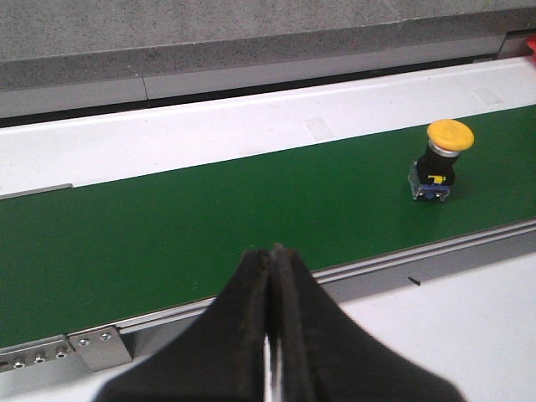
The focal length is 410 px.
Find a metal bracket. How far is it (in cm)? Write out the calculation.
Position in the image: (101, 347)
Opposite edges: (79, 354), (122, 342)
Span in pixels = sqrt((122 - 79)^2 + (354 - 342)^2) = 45 px
True span: about 3.3 cm
Distance from the camera = focal length * true span / span in pixels = 410 * 3.3 / 45 = 30.1 cm
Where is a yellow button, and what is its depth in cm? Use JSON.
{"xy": [449, 134], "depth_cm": 35.7}
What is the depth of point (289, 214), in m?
0.382
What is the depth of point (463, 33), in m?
0.638
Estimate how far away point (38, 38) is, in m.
0.527
